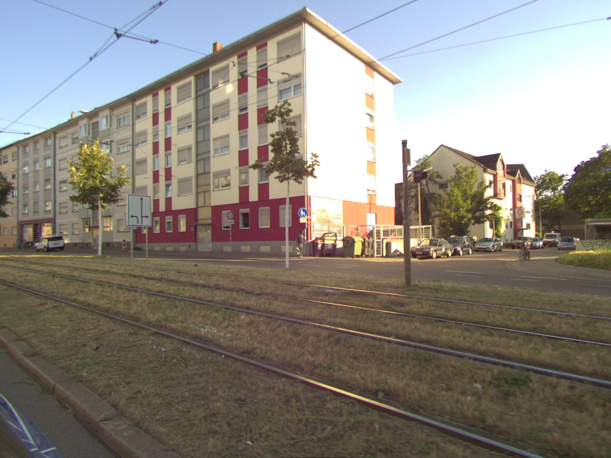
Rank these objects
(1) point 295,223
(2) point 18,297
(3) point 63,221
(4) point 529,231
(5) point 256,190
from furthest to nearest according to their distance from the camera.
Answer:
1. (4) point 529,231
2. (3) point 63,221
3. (5) point 256,190
4. (1) point 295,223
5. (2) point 18,297

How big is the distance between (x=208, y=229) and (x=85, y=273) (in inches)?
769

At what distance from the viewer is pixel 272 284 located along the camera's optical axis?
31.4 feet

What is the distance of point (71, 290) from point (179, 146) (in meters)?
27.7

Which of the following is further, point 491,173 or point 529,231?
point 529,231

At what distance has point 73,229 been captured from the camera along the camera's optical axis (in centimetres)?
4839

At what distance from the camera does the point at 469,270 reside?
16.1 metres

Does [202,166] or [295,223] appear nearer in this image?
[295,223]

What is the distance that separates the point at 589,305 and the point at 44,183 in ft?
207

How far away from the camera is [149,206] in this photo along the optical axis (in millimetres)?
20524

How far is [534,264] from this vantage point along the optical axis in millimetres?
18299

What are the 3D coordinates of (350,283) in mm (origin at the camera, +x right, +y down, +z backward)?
(1113, 1319, -9404)

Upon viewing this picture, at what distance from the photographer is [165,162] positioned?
36.5 meters

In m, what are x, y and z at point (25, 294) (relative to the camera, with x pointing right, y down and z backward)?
(-6.11, 1.38, -8.57)

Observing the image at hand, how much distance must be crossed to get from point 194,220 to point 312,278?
82.0 ft

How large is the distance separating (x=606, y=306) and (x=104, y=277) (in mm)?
11705

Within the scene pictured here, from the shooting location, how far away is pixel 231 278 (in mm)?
10982

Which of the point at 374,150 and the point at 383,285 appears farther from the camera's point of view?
the point at 374,150

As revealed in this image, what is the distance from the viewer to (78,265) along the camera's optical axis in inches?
642

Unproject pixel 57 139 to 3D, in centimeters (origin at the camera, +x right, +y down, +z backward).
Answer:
(-3265, -1140, -5139)

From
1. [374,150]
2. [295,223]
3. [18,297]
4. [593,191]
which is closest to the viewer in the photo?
[18,297]

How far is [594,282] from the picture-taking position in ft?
38.5

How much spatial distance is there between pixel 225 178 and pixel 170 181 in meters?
7.54
